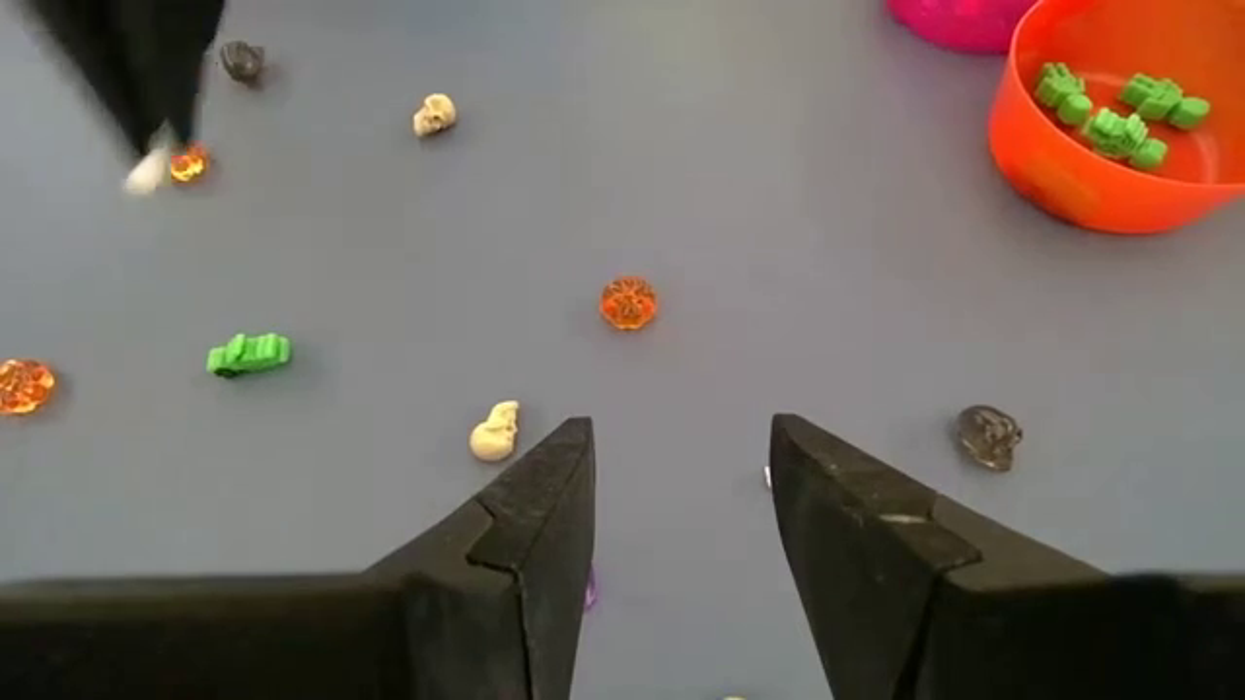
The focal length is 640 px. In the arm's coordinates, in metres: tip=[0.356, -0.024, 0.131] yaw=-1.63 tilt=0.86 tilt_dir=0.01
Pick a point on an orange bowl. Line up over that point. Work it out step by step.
Orange bowl: pixel (1173, 39)
Going straight down, the gripper lands at: (676, 576)
Offset right in the image ≈ 0.233 m
Offset up in the image ≈ 0.225 m
Image right, in the arm's axes = (cos(yaw), sin(yaw)) = (cos(-1.63), sin(-1.63)) = (-0.059, -0.998)
Image up, in the arm's axes = (-sin(yaw), cos(yaw)) = (0.998, -0.059)
Move = offset right × image right + offset up × image up = 0.233 × (-0.059, -0.998) + 0.225 × (0.998, -0.059) = (0.211, -0.246) m
New position = tip + move = (0.356, -0.024) + (0.211, -0.246) = (0.567, -0.270) m
Distance to move = √(0.211² + (-0.246)²) = 0.324 m
Lined up to begin with (within 0.02 m)? 0.324 ≥ 0.02, so no
